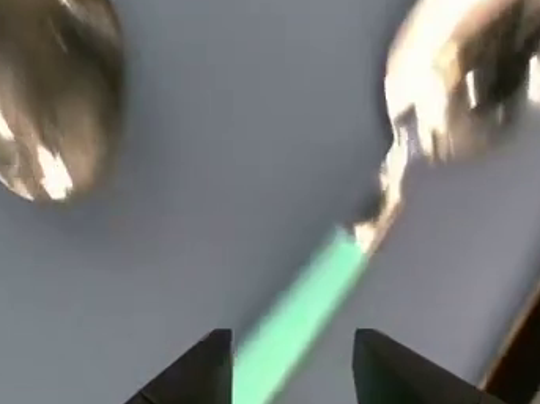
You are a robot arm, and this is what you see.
Do we move right or left to line up with the green-handled spoon near [485, 49]? Tell me briefly. Answer: The green-handled spoon near [485, 49] lies to the gripper's right.
How much more forward travel do the fingers need to be level with the green-handled spoon near [485, 49]? Use a full sentence. Answer: In the pointing direction, the distance still to close between the jaws and the green-handled spoon near [485, 49] is 3.9 cm.
How far above or below the gripper's pointing line is the green-handled spoon near [485, 49] in the wrist camera image? Use a full sentence. Answer: The gripper's vertical error to the green-handled spoon near [485, 49], expressed in its own frame, is 6.3 cm up.
